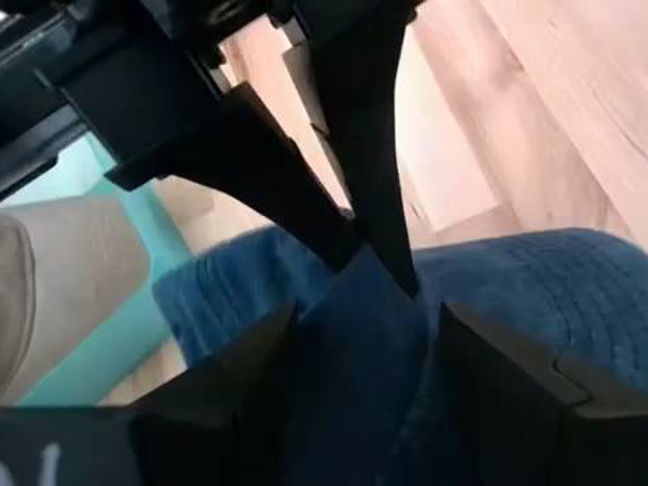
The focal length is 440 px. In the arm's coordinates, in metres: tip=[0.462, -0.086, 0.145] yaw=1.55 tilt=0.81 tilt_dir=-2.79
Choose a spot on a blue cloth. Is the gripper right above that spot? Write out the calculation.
Blue cloth: pixel (569, 285)
Spot straight below the gripper: (372, 323)
Gap right in the image ≈ 0.050 m
Gap up in the image ≈ 0.014 m
Image right, in the arm's axes = (cos(yaw), sin(yaw)) = (cos(1.55), sin(1.55)) = (0.021, 1.000)
Image up, in the arm's axes = (-sin(yaw), cos(yaw)) = (-1.000, 0.021)
Move = gap right * image right + gap up * image up = 0.050 * (0.021, 1.000) + 0.014 * (-1.000, 0.021) = (-0.013, 0.050) m
Goal = tip + move = (0.462, -0.086) + (-0.013, 0.050) = (0.449, -0.036) m
Length of the move = sqrt((-0.013)^2 + 0.050^2) = 0.052 m
Lined up (within 0.02 m)? 0.052 >= 0.02, so no
